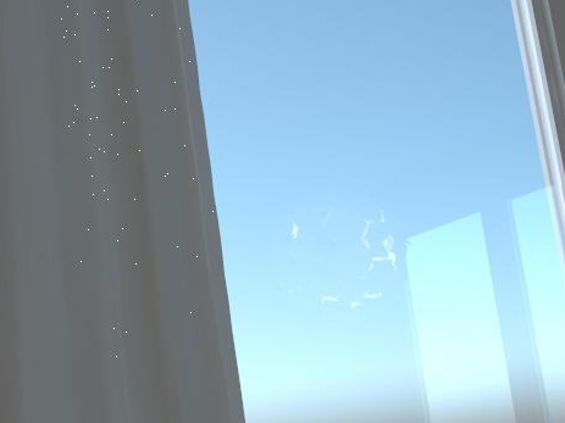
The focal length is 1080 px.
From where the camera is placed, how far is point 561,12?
2128 millimetres

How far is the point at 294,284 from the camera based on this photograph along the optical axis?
159 centimetres

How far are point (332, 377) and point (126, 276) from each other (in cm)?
48

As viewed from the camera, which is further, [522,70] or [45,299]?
[522,70]

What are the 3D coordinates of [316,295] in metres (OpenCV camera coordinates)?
(0.05, 0.13, 1.61)

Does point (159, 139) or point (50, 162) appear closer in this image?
point (50, 162)

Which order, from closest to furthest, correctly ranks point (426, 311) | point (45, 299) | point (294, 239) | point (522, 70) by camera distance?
point (45, 299) < point (294, 239) < point (426, 311) < point (522, 70)

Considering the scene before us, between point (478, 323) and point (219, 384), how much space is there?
679 mm

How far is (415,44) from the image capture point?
1.90 m

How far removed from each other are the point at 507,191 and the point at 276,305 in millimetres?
581

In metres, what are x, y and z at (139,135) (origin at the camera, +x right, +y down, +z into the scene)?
(-0.17, -0.09, 1.26)

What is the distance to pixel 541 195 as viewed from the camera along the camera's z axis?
1988 millimetres

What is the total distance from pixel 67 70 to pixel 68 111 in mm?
51

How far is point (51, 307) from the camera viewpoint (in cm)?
114

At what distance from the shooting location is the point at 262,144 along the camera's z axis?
1.63m

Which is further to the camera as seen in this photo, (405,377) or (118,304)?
(405,377)

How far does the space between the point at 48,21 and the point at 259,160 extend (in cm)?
45

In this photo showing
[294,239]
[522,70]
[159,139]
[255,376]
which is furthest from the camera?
[522,70]

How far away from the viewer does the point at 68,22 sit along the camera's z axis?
1257 mm

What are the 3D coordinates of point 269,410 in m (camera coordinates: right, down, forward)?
(-0.02, 0.28, 1.51)

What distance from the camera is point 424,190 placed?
181cm

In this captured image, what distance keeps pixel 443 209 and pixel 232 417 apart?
2.16ft

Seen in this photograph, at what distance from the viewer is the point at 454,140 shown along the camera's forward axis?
6.19 ft
